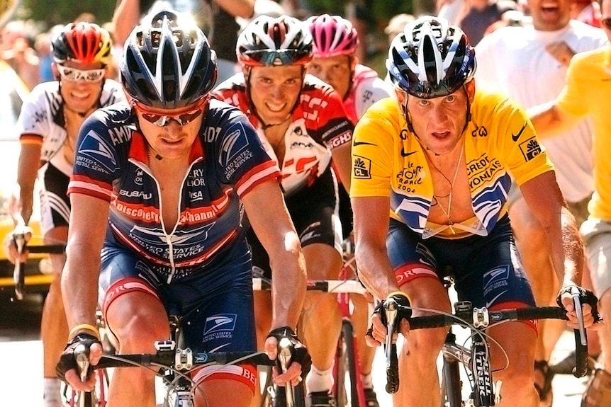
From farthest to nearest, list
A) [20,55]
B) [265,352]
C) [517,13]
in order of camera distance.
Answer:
[20,55], [517,13], [265,352]

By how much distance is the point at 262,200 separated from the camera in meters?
9.63

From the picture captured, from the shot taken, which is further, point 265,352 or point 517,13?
point 517,13

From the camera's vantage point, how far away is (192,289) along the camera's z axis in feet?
34.1

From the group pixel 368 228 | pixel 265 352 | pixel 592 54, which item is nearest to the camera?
pixel 265 352

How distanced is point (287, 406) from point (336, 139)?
3555mm

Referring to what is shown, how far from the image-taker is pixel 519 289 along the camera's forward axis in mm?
10641

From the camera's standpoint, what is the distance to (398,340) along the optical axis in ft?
42.7

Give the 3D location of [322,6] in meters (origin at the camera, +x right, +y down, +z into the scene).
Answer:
(0.26, -2.96, 39.84)

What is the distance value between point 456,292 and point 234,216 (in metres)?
1.25

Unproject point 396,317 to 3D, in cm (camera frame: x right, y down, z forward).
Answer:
(31, 39, 911)

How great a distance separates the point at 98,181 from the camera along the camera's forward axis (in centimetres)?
960

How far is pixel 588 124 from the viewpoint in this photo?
52.7 ft

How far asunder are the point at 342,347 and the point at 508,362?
13.1 feet

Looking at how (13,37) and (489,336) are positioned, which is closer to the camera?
(489,336)

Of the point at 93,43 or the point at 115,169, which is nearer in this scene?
the point at 115,169

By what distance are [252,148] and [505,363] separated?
1.29 meters

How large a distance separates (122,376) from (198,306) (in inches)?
43.2

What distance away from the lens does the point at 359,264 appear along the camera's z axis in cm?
1026

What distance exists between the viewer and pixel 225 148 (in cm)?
990

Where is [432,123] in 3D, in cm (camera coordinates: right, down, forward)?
(49, -31, 1031)

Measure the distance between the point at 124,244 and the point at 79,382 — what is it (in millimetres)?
2201

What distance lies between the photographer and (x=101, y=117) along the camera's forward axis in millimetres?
9922
